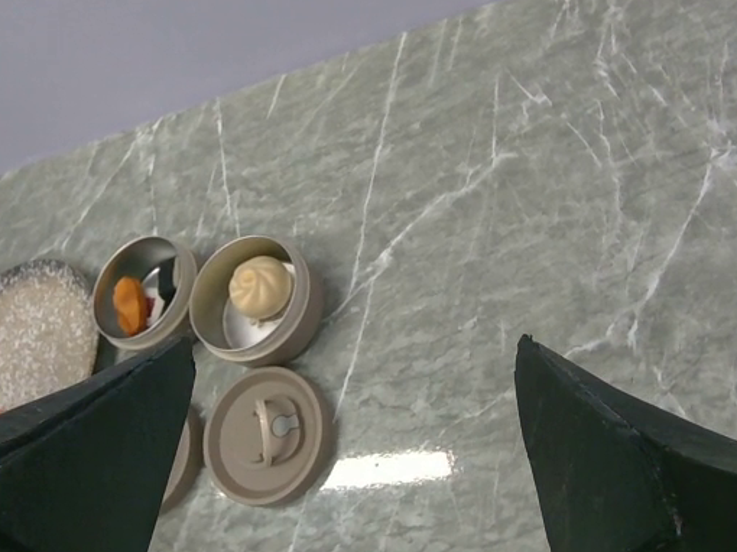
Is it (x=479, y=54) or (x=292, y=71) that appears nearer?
(x=479, y=54)

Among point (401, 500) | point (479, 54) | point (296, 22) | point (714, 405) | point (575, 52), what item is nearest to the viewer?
point (714, 405)

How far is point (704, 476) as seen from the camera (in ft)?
0.21

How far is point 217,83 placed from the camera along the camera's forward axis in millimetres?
685

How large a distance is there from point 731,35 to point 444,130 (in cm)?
25.6

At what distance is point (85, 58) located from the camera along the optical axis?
64.6 centimetres

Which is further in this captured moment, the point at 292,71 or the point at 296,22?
the point at 292,71

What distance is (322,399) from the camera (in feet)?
1.56

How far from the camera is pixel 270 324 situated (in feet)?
1.72

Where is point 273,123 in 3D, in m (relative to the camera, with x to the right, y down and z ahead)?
(-0.107, -0.172, 0.642)

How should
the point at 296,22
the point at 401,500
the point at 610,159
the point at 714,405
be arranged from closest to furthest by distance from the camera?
the point at 714,405 < the point at 401,500 < the point at 610,159 < the point at 296,22

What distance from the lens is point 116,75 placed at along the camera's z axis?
67.1cm

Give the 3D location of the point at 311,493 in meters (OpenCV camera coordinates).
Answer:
(-0.046, 0.177, 0.458)

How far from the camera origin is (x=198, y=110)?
70.0 centimetres

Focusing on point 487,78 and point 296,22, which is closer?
point 487,78

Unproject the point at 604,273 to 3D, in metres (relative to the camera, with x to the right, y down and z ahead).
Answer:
(0.184, -0.002, 0.440)

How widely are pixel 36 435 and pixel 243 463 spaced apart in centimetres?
42.2

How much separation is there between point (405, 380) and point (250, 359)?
0.13m

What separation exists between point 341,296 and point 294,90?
273 millimetres

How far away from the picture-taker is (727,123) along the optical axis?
45.2 cm

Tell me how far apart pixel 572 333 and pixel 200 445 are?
33.6 cm

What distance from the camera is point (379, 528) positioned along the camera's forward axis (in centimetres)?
42.8

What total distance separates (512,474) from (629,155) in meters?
0.28
